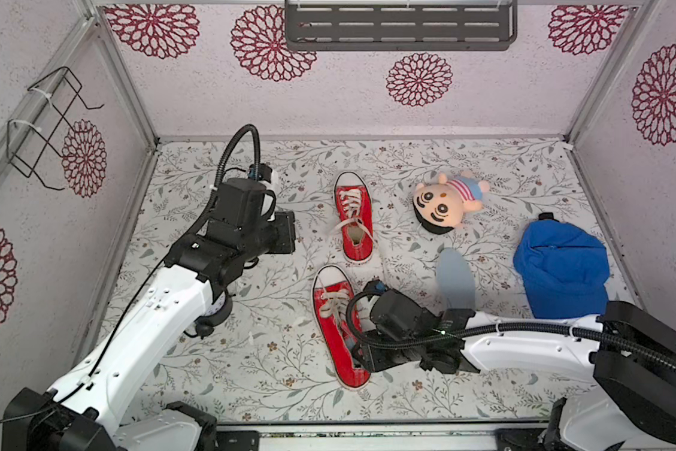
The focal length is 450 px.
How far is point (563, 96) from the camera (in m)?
1.18
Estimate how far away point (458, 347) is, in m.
0.59
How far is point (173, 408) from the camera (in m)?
0.66
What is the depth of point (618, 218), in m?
1.11
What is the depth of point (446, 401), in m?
0.81
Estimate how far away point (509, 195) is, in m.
1.12
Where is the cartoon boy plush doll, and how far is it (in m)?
(440, 205), 0.990 m
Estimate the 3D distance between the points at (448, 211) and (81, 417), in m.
0.76
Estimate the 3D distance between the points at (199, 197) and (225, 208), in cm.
54.6
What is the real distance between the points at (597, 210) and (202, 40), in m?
1.07
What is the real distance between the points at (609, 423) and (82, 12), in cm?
117.2
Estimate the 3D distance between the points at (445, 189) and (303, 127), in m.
0.46
